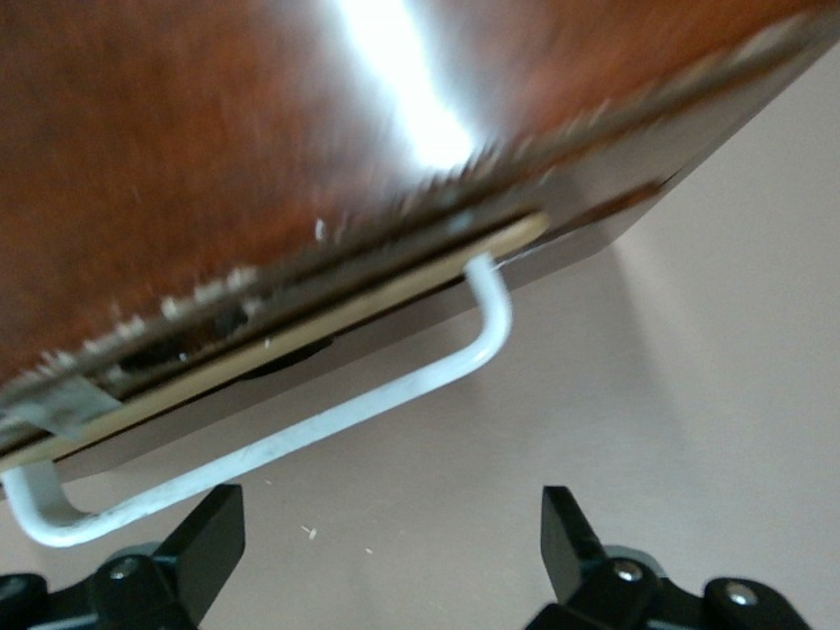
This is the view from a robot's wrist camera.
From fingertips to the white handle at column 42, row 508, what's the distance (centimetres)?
10.7
